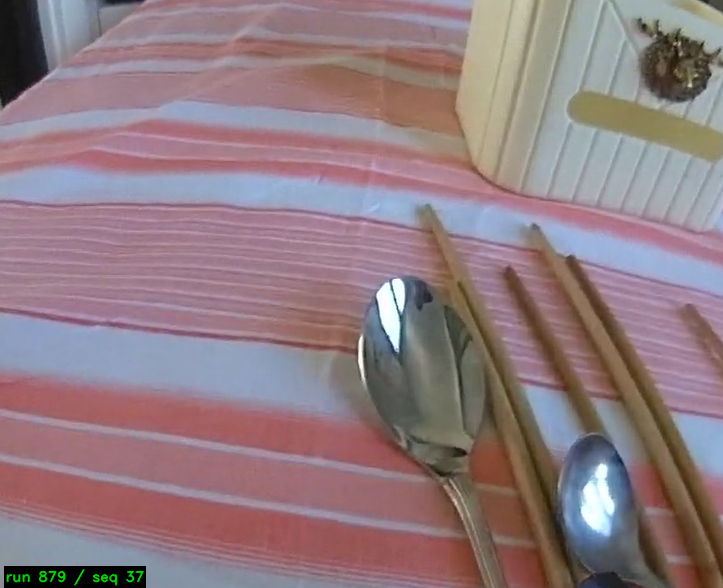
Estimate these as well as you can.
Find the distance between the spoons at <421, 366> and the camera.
About 17.2 centimetres from the camera.
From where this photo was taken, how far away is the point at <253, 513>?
About 14.7 centimetres.
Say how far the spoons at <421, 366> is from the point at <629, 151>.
Roughly 18.2 centimetres.
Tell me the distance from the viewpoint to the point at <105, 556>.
That's 13.2 centimetres.
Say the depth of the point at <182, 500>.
The point at <182, 500> sits about 14.8 centimetres away.
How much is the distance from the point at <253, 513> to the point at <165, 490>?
About 2.7 centimetres.
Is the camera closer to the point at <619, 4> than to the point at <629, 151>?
yes
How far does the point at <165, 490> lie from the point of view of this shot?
That's 15.0 centimetres.
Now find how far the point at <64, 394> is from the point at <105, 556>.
Around 6.3 centimetres, point to point.
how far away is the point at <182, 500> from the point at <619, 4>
About 26.4 centimetres apart.
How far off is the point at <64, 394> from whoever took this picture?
Looks like 17.2 centimetres.
